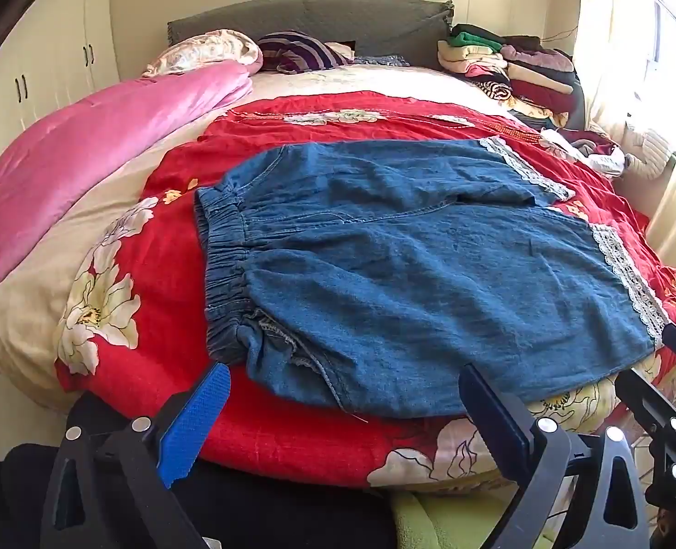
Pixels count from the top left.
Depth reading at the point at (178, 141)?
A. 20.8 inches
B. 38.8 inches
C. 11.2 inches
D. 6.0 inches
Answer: A. 20.8 inches
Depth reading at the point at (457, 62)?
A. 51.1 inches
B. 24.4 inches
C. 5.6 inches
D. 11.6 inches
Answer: A. 51.1 inches
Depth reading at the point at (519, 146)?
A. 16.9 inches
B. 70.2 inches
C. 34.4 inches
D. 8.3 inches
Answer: A. 16.9 inches
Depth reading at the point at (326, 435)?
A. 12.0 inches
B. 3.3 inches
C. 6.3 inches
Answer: C. 6.3 inches
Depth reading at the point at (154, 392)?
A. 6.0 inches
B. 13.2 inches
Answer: A. 6.0 inches
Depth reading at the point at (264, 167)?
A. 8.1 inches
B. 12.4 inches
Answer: B. 12.4 inches
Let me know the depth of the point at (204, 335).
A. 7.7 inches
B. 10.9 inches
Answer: A. 7.7 inches
